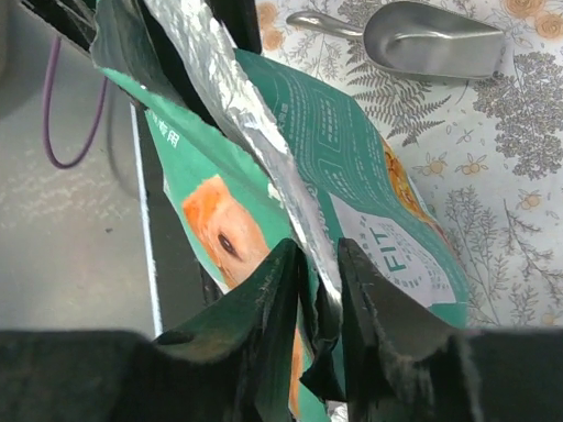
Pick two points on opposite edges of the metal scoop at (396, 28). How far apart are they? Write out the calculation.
Real size ≈ 7.1 cm
Endpoints: (386, 69), (403, 1)
Size in the image = √((403 − 386)² + (69 − 1)²) = 70 px
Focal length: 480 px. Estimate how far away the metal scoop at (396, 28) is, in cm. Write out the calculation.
Distance from the camera = focal length × real size ÷ size in the image = 480 × 7.1 ÷ 70 = 48.7 cm
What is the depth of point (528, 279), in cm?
42.0
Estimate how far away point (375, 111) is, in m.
0.511
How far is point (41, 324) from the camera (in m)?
0.577
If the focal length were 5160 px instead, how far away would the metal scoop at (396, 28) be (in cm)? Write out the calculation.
Distance from the camera = focal length × real size ÷ size in the image = 5160 × 7.1 ÷ 70 = 523.4 cm
